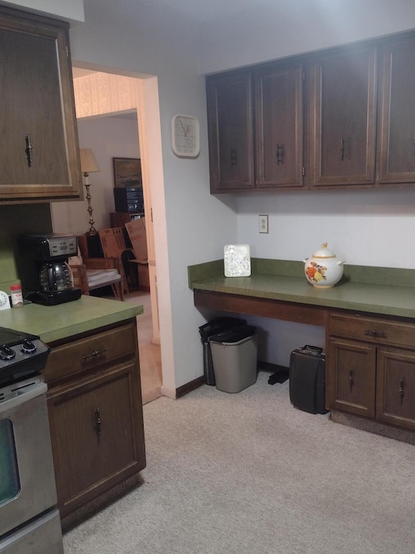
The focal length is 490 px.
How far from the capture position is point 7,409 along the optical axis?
1.68 metres

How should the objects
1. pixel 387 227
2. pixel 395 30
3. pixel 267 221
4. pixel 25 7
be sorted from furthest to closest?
pixel 267 221, pixel 387 227, pixel 395 30, pixel 25 7

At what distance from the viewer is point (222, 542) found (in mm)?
2008

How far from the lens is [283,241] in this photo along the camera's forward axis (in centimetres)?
356

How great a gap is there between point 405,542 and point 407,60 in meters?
2.30

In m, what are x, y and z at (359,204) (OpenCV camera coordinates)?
(0.98, -0.47, 3.13)

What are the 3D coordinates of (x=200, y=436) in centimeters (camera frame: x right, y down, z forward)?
(-4, 94, 286)

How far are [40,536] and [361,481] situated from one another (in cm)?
147

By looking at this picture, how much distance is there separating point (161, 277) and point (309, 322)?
1027 mm

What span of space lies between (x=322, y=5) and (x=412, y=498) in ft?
8.63

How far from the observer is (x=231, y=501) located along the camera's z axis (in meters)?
2.27

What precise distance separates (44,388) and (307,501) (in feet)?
4.27

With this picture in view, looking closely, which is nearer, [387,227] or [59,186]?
[59,186]

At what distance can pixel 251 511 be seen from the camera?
86.2 inches

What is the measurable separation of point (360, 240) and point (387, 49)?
1127 mm

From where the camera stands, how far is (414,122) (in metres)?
2.55

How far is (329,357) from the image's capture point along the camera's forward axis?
9.30 ft

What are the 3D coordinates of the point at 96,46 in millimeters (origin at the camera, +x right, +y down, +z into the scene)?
(-598, -1248, 2705)

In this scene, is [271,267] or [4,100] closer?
[4,100]

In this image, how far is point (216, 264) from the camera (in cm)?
358

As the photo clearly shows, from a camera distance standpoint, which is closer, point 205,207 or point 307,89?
point 307,89

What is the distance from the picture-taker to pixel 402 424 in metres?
2.59

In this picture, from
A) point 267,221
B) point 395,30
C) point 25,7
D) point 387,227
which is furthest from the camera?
point 267,221
